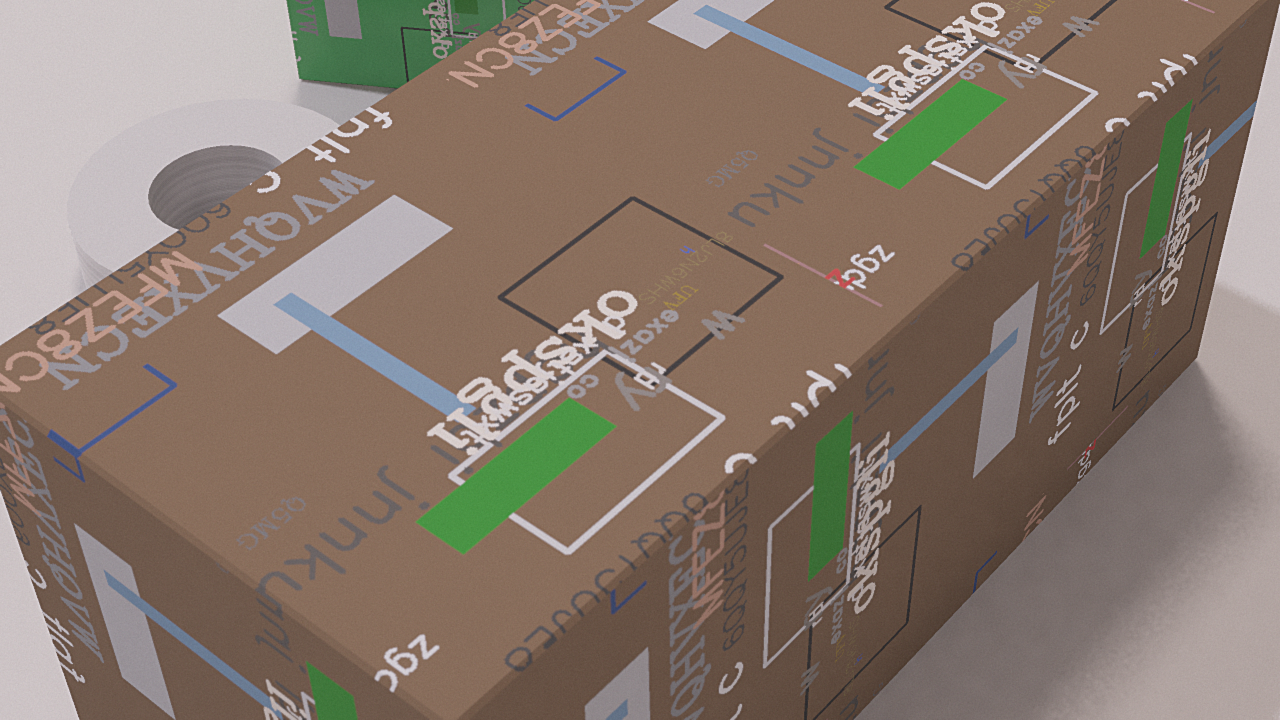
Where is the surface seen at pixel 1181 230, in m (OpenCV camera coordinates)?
(0.105, -0.025, 0.398)

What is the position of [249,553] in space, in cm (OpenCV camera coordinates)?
(-5.4, 2.7, 28.3)

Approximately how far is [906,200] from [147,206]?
19.9 centimetres

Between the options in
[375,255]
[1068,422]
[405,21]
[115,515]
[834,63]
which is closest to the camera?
[115,515]

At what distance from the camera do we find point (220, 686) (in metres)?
0.310

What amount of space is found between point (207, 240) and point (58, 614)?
7.0cm

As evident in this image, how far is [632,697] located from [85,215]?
8.60 inches

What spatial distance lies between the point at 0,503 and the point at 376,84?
0.511ft

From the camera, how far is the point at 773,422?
0.299 meters

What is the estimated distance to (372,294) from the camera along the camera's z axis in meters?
0.321

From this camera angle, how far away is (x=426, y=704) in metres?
0.264

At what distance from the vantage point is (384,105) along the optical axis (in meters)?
0.357

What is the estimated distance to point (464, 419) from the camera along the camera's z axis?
0.301 m

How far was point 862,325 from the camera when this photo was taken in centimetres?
31.4

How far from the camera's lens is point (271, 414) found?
0.302 m

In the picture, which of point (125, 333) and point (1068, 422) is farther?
point (1068, 422)

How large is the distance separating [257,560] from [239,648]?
0.067 feet

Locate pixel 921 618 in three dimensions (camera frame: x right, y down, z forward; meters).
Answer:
(0.052, 0.048, 0.382)

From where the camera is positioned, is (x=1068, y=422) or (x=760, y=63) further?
(x=1068, y=422)

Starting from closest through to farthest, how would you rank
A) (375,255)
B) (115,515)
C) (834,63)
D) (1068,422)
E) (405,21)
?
1. (115,515)
2. (375,255)
3. (834,63)
4. (1068,422)
5. (405,21)

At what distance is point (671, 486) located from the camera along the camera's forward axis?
11.44 inches

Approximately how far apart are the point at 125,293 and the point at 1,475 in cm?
3.5

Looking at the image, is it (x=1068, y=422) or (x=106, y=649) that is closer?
(x=106, y=649)
